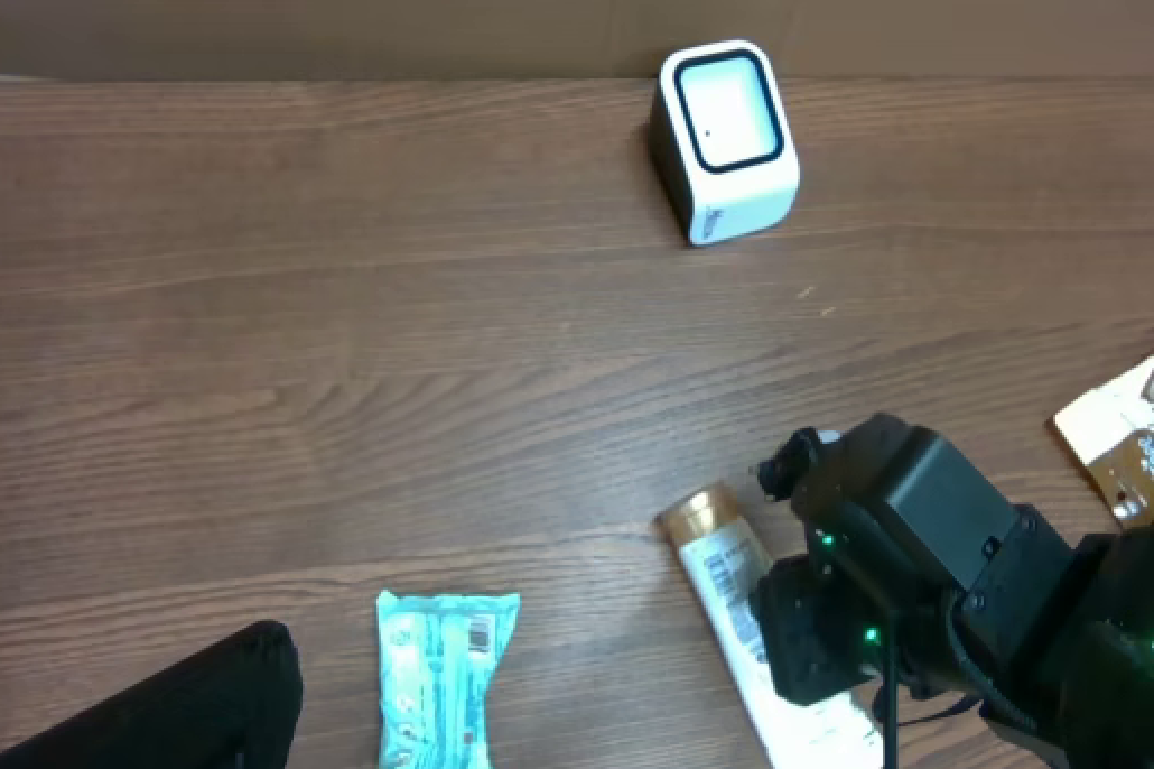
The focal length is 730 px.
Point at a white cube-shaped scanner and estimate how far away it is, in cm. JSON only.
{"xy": [722, 146], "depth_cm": 52.9}
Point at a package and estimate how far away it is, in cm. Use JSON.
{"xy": [1137, 427], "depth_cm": 57.7}
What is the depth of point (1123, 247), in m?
0.66
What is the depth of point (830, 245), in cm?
60.3
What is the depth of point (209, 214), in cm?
52.0
